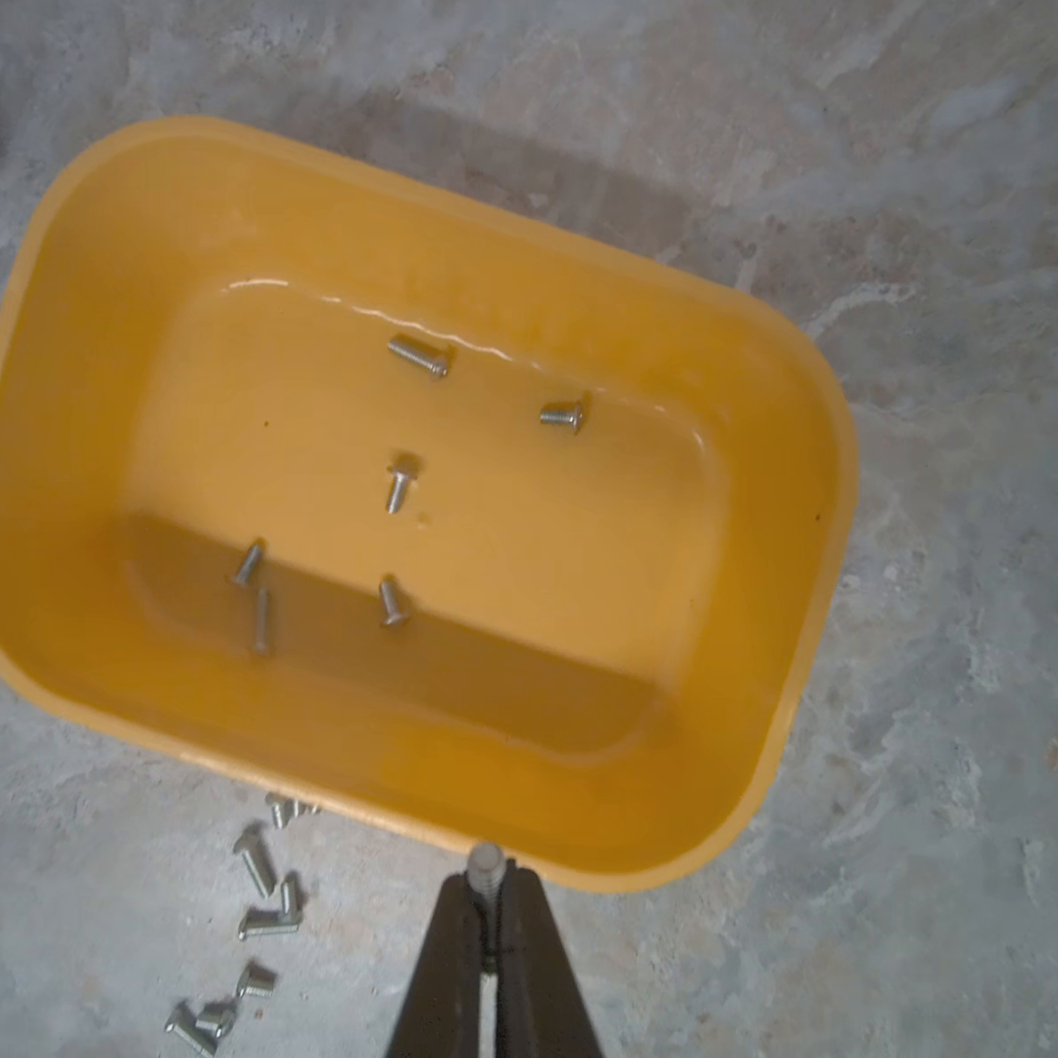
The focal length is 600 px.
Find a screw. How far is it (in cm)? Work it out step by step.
Pixel: (248, 845)
Opposite edges: (243, 832), (267, 896)
Span in the image = sqrt((267 - 243)**2 + (896 - 832)**2) = 68 px
True span ~ 2.6 cm
Depth = focal length * true span / span in the image = 600 * 2.6 / 68 = 22.9 cm
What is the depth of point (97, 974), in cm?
24.0
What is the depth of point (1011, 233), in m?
0.232
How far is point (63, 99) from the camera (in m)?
0.237
